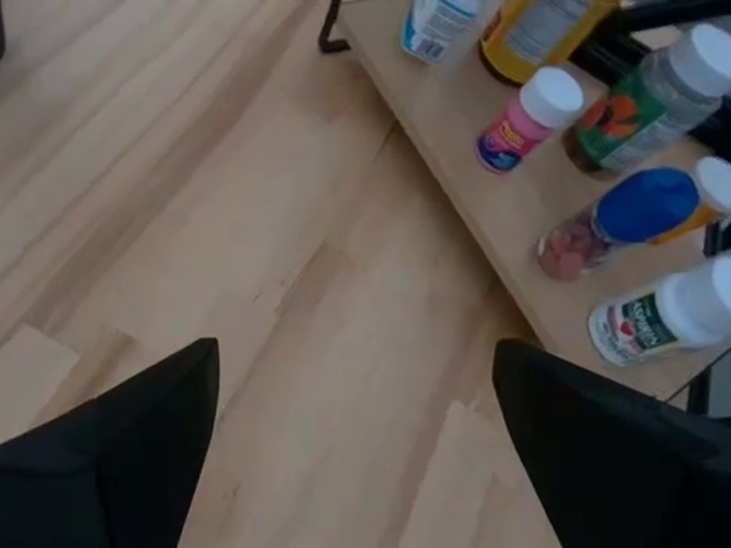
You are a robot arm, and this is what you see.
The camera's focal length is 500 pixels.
Where's the white cap at [707, 55] relative to the claw, left or right?
Answer:
right
How far from the camera would you say the small white bottle at [707, 303] is? Measure in inches.
Answer:
11
lateral offset of the small white bottle at [707, 303] from the gripper fingers? Measure in inches.
Answer:
9 right
how to center the jaws on the pink bottle at [545, 105]? left or right, up or down, how much
Measure in inches.
Answer:
6 right and 2 up
Distance from the jaw tips to the pink bottle at [545, 105] along the approach axis? Measure in inches.
Answer:
10
